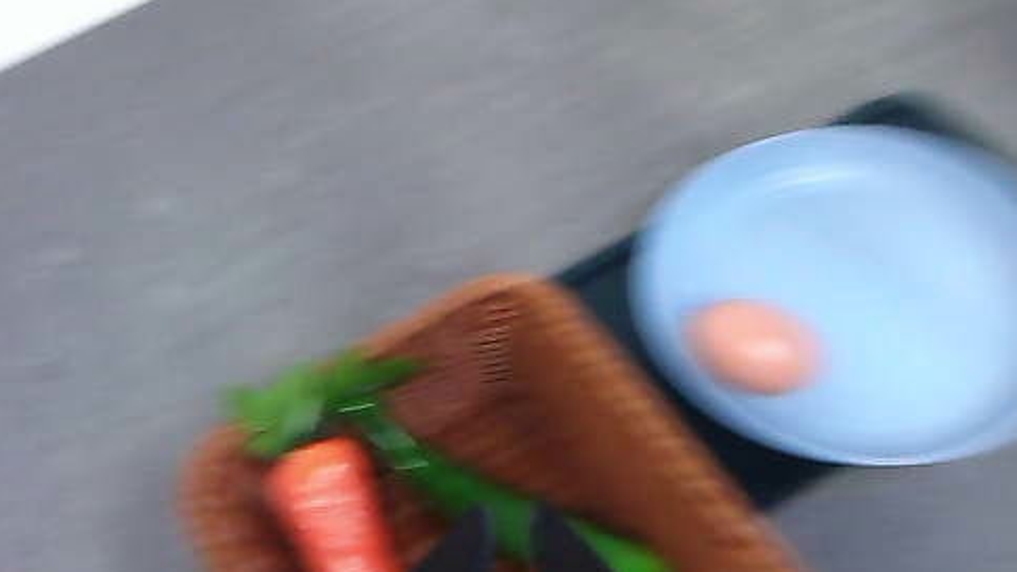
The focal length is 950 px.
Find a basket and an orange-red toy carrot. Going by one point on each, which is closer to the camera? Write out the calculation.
Basket: at (526, 394), depth ≈ 47.2 cm
Orange-red toy carrot: at (320, 493), depth ≈ 41.2 cm
Comparison: 41.2 < 47.2
Closer to the camera: orange-red toy carrot
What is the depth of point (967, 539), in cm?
43.4
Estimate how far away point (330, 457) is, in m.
0.422
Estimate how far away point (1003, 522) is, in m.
0.437
